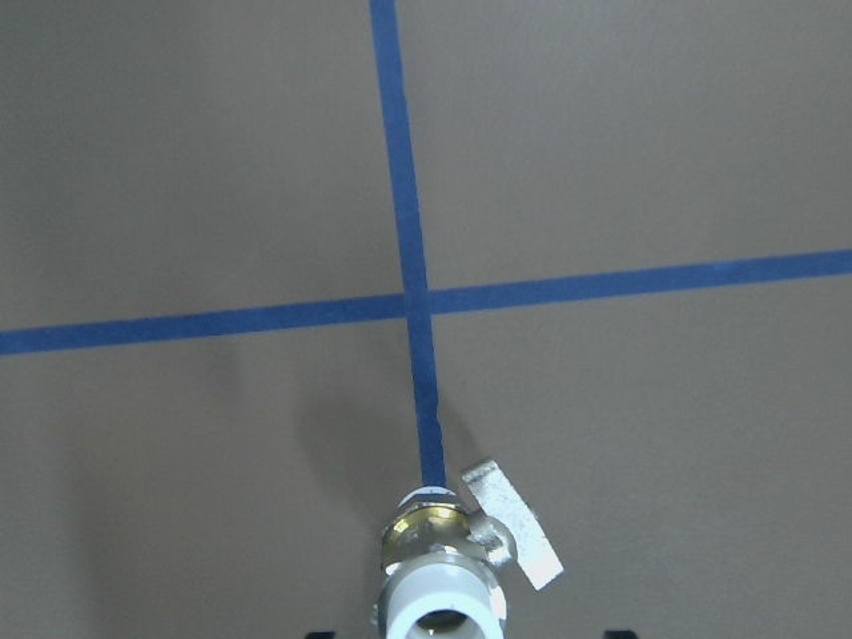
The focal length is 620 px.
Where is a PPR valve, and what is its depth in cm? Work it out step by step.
Position in the image: (445, 549)
Endpoints: (376, 609), (538, 522)
Size in pixels = sqrt((538 - 376)^2 + (609 - 522)^2) = 184 px
Actual size ≈ 6.0 cm
Distance from the camera = focal length * actual size / size in pixels = 620 * 6.0 / 184 = 20.2 cm
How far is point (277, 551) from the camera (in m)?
0.263
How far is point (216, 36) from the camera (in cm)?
24.7
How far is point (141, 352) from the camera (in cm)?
25.6
